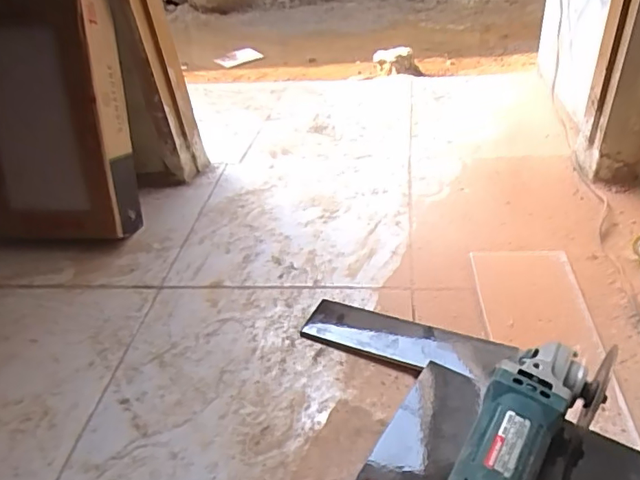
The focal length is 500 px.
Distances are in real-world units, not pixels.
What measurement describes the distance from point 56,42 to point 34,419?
1.876 ft

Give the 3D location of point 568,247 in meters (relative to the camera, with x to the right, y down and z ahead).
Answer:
(0.402, 0.012, 0.797)

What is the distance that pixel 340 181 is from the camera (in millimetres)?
1034

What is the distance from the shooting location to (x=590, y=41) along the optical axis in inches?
46.74

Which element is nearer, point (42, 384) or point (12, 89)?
point (42, 384)

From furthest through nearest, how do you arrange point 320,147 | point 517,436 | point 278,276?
point 320,147
point 278,276
point 517,436

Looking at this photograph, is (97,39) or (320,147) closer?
(97,39)

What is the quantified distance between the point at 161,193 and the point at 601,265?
2.758ft

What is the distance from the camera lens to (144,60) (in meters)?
0.930

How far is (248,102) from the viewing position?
1549mm

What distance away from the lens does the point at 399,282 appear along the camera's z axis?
773mm

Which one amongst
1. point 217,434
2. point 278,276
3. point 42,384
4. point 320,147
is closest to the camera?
point 217,434

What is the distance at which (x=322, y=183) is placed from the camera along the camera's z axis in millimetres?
1034

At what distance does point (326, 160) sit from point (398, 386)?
65.6 cm

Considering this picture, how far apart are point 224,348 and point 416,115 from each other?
927mm

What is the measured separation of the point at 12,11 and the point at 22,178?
28.3 centimetres

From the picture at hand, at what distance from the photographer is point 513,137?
119.8cm

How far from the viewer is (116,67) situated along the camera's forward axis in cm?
88.6

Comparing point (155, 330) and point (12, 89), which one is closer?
point (155, 330)

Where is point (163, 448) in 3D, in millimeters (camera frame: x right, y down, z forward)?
(-182, 244, 599)

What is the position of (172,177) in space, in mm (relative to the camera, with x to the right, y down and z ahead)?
(-313, -133, 1089)

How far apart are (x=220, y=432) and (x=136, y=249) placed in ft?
1.484

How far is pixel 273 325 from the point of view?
0.731 meters
